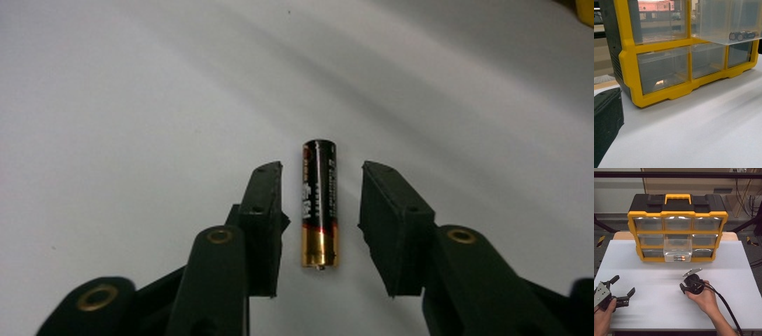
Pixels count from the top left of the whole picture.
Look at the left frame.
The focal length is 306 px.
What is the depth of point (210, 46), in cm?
15.9
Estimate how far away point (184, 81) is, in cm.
15.3
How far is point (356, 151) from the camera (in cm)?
13.4
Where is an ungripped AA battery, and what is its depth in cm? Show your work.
Location: (320, 205)
Edges: (320, 138), (320, 269)
Apparent size = 269 - 138 = 131 px
Actual size ~ 5.1 cm
Distance = focal length * actual size / apparent size = 306 * 5.1 / 131 = 11.9 cm
